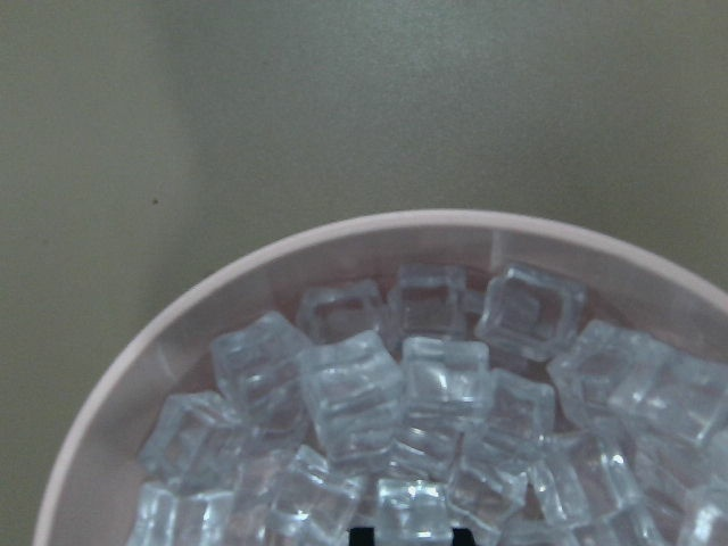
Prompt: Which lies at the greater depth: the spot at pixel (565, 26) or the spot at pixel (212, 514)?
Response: The spot at pixel (565, 26)

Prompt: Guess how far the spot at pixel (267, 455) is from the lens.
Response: 6.5 inches

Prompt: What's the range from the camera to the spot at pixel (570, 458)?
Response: 6.0 inches

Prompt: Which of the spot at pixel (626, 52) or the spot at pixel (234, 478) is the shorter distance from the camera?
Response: The spot at pixel (234, 478)

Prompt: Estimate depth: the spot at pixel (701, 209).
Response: 7.8 inches

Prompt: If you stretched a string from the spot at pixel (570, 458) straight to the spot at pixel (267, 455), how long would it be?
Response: 3.6 inches

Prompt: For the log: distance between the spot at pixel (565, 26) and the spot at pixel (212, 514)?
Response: 8.4 inches

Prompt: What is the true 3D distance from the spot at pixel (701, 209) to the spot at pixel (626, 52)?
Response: 2.6 inches

